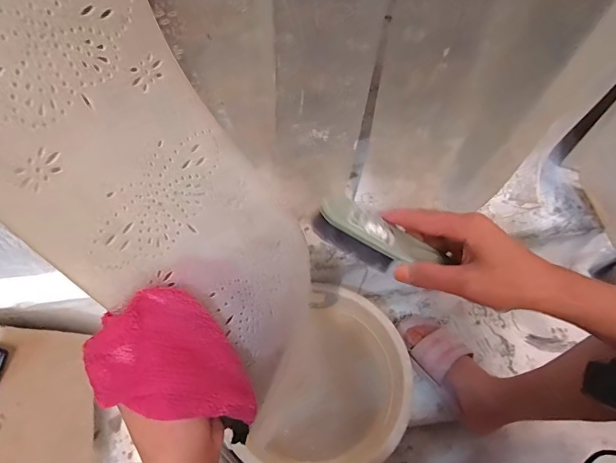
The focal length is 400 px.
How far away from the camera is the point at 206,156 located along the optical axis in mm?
270

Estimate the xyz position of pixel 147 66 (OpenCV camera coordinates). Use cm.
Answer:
(-9.3, -9.3, 23.5)

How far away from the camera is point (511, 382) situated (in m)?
0.624

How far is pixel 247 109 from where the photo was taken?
544 millimetres

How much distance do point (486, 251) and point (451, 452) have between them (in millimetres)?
591

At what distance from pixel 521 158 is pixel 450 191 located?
139 mm

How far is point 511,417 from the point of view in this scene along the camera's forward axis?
62.5cm

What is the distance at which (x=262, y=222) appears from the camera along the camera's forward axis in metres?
0.294

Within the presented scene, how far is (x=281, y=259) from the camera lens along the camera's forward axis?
0.991 ft

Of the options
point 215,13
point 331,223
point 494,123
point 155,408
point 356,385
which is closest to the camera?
point 155,408

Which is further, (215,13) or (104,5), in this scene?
(215,13)

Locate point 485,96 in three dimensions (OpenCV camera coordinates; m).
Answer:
(0.245, -0.184, 0.571)

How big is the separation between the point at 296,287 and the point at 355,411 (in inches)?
17.30

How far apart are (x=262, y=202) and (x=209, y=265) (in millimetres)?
63

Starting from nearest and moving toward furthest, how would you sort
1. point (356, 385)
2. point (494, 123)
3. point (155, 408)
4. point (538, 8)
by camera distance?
1. point (155, 408)
2. point (538, 8)
3. point (494, 123)
4. point (356, 385)

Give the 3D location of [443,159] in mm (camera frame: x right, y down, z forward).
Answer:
(213, -111, 643)

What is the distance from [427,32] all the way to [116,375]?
469mm

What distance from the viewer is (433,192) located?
0.692 meters

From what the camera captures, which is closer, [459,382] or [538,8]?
[538,8]

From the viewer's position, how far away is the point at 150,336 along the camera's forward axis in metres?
0.216

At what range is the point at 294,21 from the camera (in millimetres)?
448

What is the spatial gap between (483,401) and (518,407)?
0.057 m
